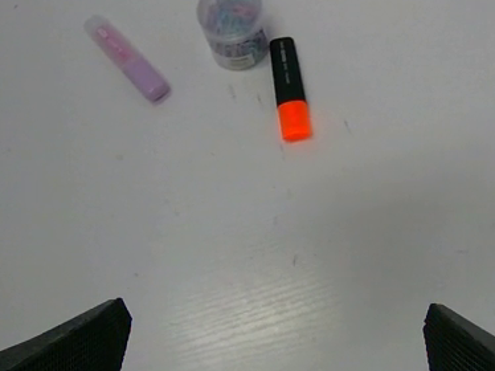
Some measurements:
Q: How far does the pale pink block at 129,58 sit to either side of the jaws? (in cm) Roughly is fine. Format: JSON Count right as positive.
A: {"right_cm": -16}
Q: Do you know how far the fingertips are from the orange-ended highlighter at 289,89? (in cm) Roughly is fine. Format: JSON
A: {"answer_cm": 37}
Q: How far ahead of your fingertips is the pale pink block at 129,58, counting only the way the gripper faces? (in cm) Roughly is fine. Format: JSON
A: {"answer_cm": 38}
